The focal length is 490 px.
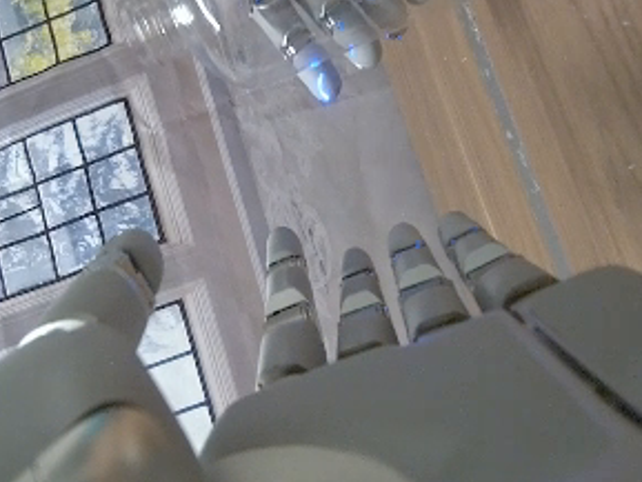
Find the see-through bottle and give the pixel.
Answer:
(172,12)

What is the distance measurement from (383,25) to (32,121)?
497mm

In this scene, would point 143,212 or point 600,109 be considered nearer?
point 600,109

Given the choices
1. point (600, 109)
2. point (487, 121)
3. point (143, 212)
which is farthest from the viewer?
point (143, 212)

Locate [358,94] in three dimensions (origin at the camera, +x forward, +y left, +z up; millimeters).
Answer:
(565, -41, 154)

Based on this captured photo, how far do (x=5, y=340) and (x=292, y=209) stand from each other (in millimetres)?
360

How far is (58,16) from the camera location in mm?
567

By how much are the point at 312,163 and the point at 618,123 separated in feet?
1.239

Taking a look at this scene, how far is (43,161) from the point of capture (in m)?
0.558

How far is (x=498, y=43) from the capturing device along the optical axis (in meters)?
0.276

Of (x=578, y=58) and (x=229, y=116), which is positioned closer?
(x=578, y=58)

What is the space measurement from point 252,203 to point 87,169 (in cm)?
19.6

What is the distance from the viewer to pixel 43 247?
0.551 meters

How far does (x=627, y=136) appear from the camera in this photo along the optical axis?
0.654 feet

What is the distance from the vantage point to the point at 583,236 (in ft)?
0.854

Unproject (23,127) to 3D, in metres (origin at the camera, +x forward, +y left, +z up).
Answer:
(0.563, 0.356, 0.124)

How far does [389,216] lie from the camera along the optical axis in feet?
1.814

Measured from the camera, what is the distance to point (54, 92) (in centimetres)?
56.1
